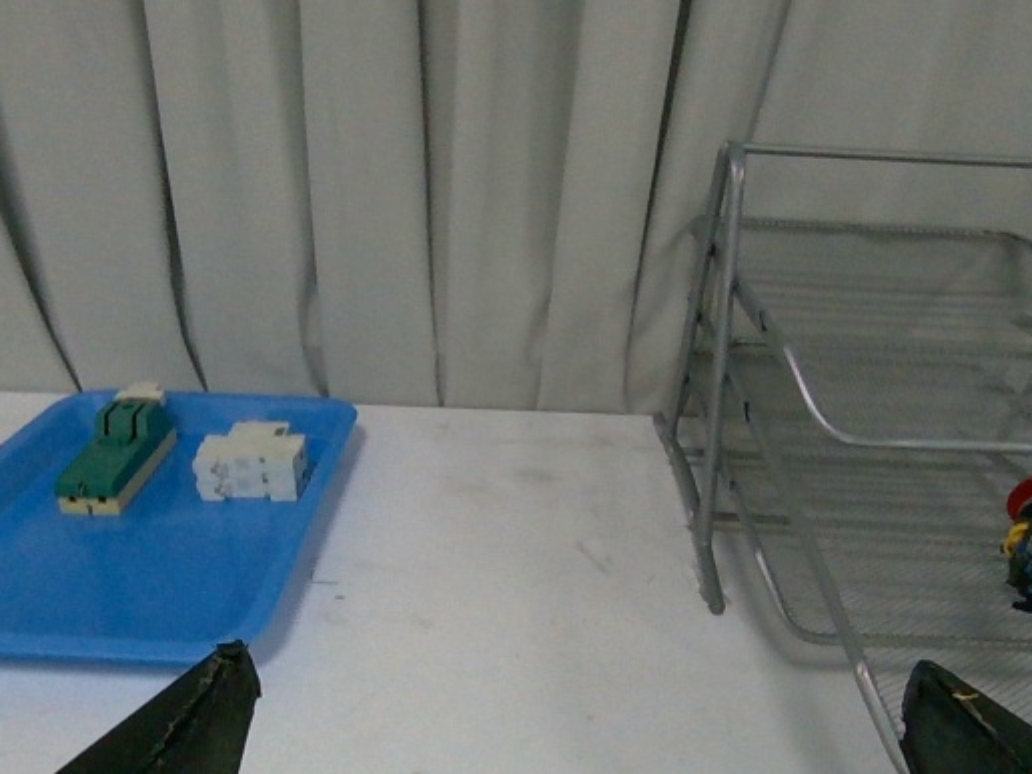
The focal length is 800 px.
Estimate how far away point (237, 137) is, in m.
0.61
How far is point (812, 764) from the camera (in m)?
0.41
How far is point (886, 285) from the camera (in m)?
0.66
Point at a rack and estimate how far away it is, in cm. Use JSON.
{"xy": [826, 428], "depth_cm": 38.8}
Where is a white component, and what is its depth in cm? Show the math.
Location: (257, 462)
Opposite edges: (193, 461), (307, 461)
Size in the image = 307 - 193 = 114 px
Real size ≈ 8.4 cm
Distance from the camera = focal length · real size / size in the image = 800 · 8.4 / 114 = 58.9 cm
